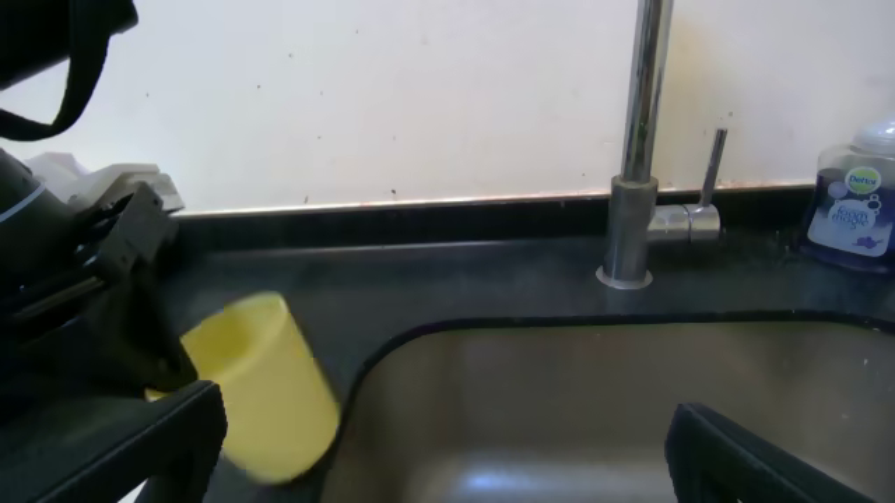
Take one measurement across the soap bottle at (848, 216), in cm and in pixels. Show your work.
True size ≈ 11.3 cm
Edge pixels: (848, 144), (848, 267)
Size in the image = 267 − 144 = 123 px
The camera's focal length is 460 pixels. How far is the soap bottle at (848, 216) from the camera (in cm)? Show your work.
Distance from the camera = focal length × true size / size in the image = 460 × 11.3 / 123 = 42.3 cm
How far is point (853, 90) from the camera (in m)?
0.436
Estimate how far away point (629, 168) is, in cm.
37.2
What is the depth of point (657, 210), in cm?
39.0
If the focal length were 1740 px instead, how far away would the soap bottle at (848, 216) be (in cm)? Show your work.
Distance from the camera = focal length × true size / size in the image = 1740 × 11.3 / 123 = 159.9 cm
